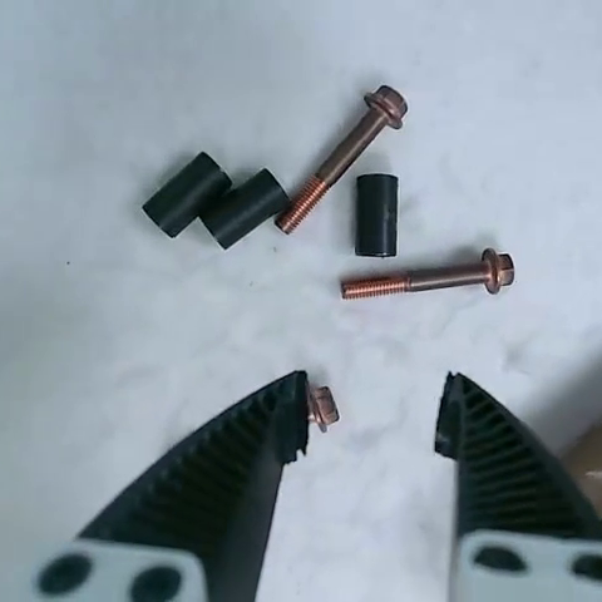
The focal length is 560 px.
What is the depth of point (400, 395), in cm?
25.0
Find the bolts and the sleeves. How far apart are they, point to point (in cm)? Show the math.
Bolts: pixel (337, 159), depth ≈ 23.2 cm
Sleeves: pixel (378, 216), depth ≈ 23.0 cm
Offset in the image plane ≈ 2.9 cm
Depth offset = 23.2 - 23.0 = 0.2 cm
Distance = √(offset in the image plane² + depth offset²) = √(2.9² + 0.2²) = 2.9 cm
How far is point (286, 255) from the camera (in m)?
0.240
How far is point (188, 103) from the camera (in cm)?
23.2
